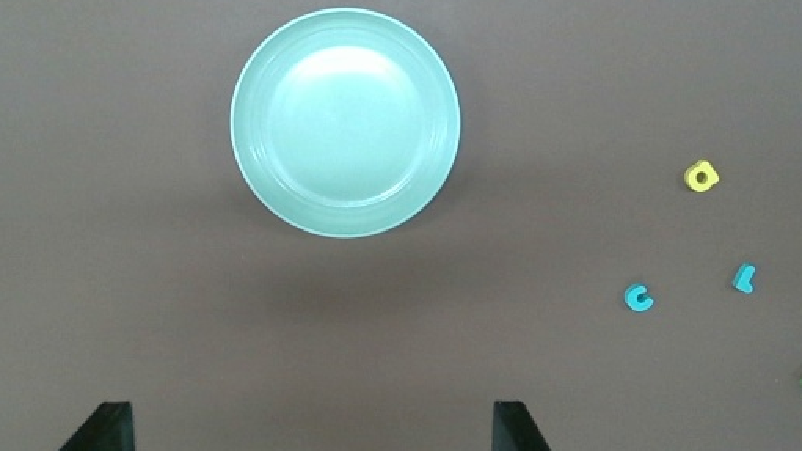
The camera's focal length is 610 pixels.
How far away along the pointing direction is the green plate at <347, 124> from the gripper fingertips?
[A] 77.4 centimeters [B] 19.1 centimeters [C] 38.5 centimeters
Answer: [C]
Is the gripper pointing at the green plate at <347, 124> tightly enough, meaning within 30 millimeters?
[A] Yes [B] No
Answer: [B]
